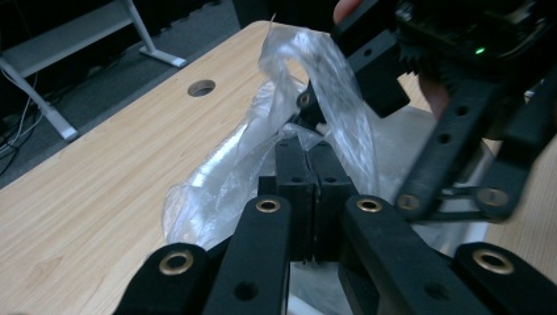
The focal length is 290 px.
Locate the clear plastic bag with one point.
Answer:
(223, 177)

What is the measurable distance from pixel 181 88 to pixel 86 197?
0.766 feet

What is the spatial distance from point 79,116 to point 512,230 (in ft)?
6.45

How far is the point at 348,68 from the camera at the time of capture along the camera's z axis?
0.391ft

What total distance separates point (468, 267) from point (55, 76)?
232.2cm

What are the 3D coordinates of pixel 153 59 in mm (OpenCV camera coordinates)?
(-875, -685, 1978)

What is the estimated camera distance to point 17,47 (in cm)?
152.7

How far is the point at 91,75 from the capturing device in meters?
1.94

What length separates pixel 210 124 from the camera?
423 millimetres

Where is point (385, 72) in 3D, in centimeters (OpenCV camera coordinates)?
(4.6, -3.7, 12.3)

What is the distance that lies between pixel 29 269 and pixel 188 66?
1.298 ft

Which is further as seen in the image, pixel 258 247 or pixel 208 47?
pixel 208 47

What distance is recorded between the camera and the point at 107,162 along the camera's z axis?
40.0 cm

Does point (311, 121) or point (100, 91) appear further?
point (100, 91)

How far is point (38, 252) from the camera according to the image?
31.7 cm

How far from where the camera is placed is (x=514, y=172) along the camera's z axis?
0.09 m

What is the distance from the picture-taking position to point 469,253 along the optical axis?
0.06 m

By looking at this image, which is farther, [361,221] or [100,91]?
[100,91]
